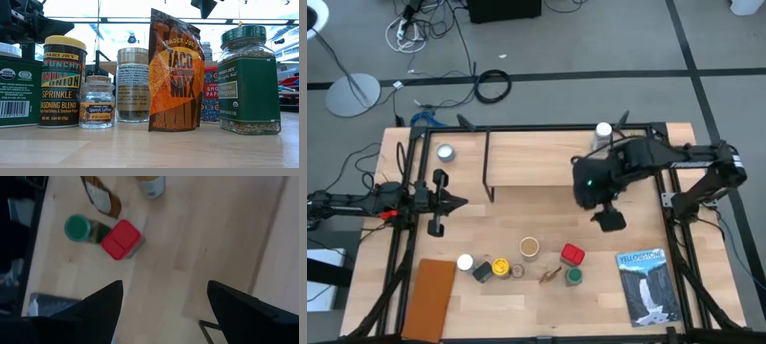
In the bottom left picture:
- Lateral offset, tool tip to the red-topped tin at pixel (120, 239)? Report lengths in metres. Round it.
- Left by 0.06 metres.
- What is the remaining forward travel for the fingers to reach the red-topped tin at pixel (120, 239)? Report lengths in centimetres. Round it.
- Around 16 centimetres.
